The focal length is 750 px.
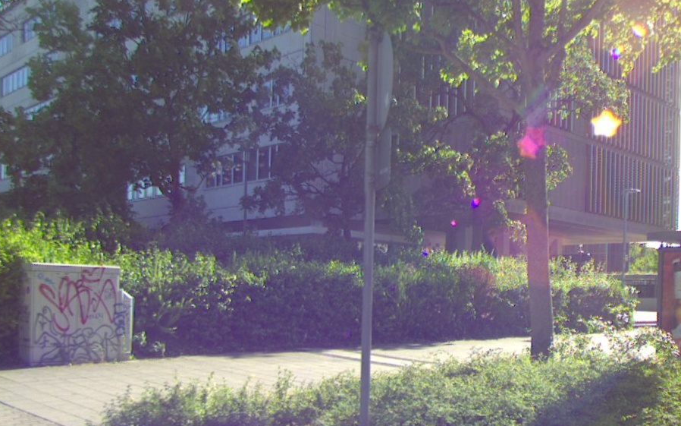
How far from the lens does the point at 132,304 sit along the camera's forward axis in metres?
12.5

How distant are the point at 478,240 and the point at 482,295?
957 cm

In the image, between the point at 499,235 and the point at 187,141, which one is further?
the point at 499,235

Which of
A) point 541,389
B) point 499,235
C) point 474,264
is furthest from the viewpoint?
point 499,235

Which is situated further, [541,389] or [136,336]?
[136,336]

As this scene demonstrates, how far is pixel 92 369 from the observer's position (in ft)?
35.2

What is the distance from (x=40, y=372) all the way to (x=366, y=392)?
6.37 m

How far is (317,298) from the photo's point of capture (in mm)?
15826

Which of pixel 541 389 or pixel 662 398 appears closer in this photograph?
pixel 541 389

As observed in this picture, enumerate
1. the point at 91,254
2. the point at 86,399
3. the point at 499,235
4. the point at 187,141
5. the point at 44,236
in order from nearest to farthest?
the point at 86,399 < the point at 91,254 < the point at 44,236 < the point at 187,141 < the point at 499,235

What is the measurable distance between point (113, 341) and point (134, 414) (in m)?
7.16

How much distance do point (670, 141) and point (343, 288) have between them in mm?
36818

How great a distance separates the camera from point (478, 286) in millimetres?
19584

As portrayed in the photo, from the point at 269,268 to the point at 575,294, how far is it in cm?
1198

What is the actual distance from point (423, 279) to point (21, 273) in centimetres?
951

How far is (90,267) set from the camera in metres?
12.0

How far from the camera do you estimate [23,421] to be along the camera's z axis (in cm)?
718

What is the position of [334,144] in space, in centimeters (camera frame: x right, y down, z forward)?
(-13, -177, 2118)

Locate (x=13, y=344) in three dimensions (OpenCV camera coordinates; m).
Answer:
(-5.04, 1.96, 11.66)

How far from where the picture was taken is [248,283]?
48.3 feet

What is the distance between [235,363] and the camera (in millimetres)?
12057

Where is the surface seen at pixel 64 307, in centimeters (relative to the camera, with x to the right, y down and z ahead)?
(-424, 142, 1167)

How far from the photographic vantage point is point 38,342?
37.3 ft
